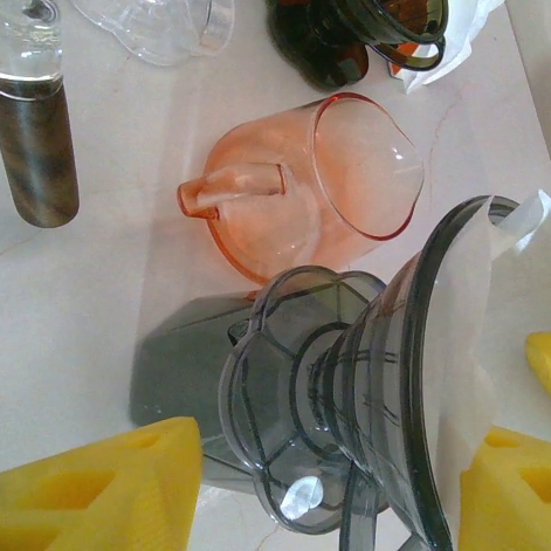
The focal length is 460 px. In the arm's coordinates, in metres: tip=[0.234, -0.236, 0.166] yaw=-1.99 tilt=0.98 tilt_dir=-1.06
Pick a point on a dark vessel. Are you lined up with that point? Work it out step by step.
Dark vessel: pixel (348, 36)
Spot straight below the gripper: (95, 420)
Offset right in the picture ≈ 0.119 m
Offset up in the picture ≈ 0.242 m
Picture right, in the arm's axes = (cos(yaw), sin(yaw)) = (cos(-1.99), sin(-1.99)) = (-0.407, -0.913)
Picture up, in the arm's axes = (-sin(yaw), cos(yaw)) = (0.913, -0.407)
Move = offset right × picture right + offset up × picture up = 0.119 × (-0.407, -0.913) + 0.242 × (0.913, -0.407) = (0.173, -0.207) m
New position = tip + move = (0.234, -0.236) + (0.173, -0.207) = (0.407, -0.443) m
Distance to move = √(0.173² + (-0.207)²) = 0.270 m
Lined up (within 0.02 m)? 0.270 ≥ 0.02, so no
